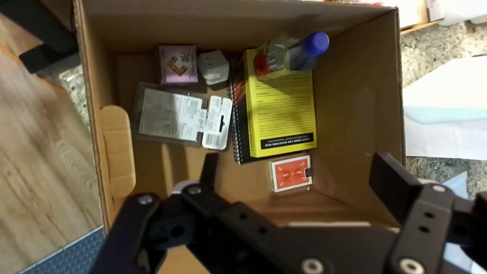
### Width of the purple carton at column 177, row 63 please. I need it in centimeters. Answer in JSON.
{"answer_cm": 5.9}

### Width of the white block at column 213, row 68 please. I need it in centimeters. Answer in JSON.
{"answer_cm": 5.5}

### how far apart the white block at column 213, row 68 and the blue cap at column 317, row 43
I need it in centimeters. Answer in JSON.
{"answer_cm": 19.7}

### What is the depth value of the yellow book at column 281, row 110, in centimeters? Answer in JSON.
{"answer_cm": 56.2}

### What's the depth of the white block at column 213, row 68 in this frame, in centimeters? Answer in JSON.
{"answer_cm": 49.6}

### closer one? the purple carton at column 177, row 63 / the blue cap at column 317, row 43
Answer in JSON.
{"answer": "blue cap"}

